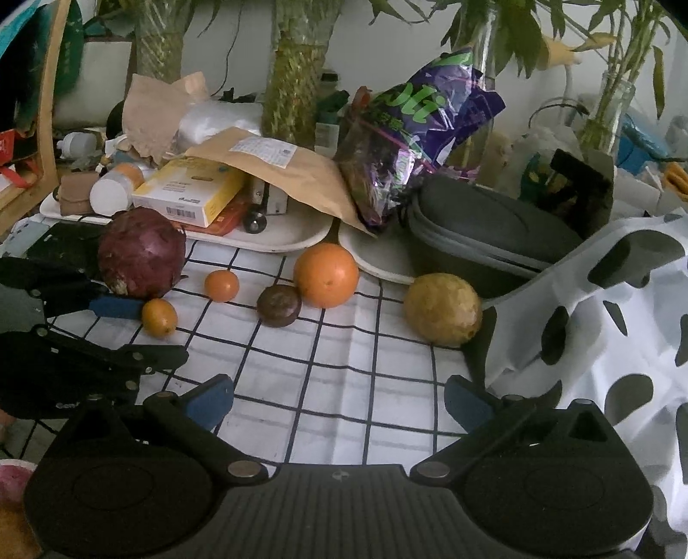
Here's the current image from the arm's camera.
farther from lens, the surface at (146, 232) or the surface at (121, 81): the surface at (121, 81)
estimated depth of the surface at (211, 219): 12.2 inches
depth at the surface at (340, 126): 24.7 inches
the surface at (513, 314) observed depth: 9.2 inches
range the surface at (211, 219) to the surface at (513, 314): 11.8 inches
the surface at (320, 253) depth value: 9.5 inches
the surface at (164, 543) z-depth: 1.2 inches
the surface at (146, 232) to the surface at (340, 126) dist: 21.7 inches
